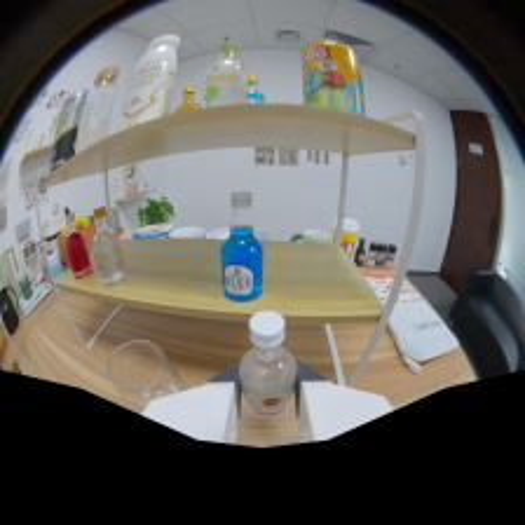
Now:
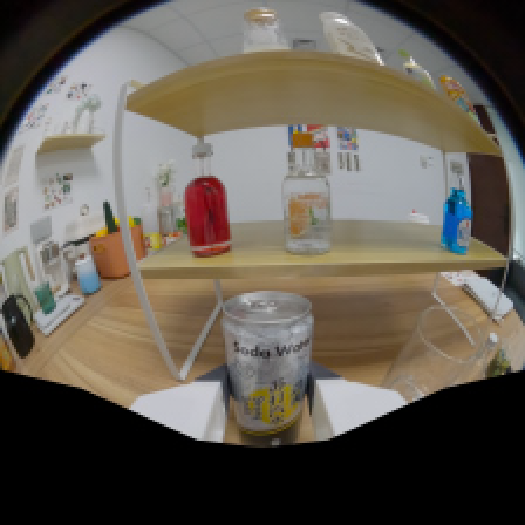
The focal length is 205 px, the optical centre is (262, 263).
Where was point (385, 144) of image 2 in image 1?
hidden
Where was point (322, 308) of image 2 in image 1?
hidden
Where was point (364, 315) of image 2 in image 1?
[224, 323]
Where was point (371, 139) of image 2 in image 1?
hidden
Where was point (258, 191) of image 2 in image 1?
[224, 179]
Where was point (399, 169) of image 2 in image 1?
[373, 166]
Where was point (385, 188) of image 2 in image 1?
[354, 184]
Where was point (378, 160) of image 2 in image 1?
hidden
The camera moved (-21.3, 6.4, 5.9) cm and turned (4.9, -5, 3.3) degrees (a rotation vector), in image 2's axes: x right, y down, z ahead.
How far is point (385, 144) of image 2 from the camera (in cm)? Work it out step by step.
Same point in image 1: hidden, so can't triangulate
Depth by eye ≈ 150.4 cm
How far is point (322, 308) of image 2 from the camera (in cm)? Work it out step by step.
Same point in image 1: hidden, so can't triangulate
Depth by eye ≈ 36.0 cm
